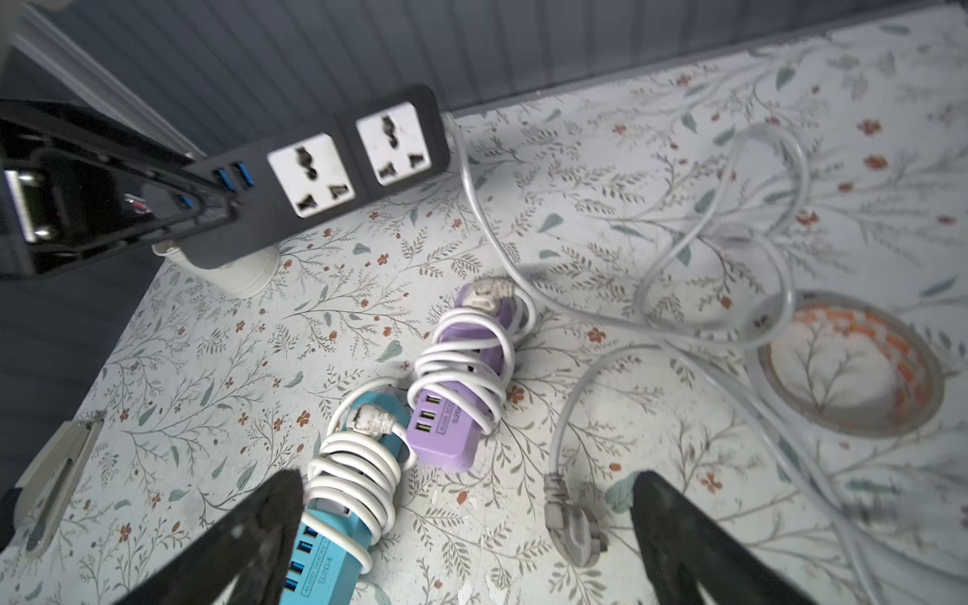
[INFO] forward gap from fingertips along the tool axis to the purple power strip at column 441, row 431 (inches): 4.8
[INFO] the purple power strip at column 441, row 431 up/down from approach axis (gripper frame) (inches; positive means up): -4.3
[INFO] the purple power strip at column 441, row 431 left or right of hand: left
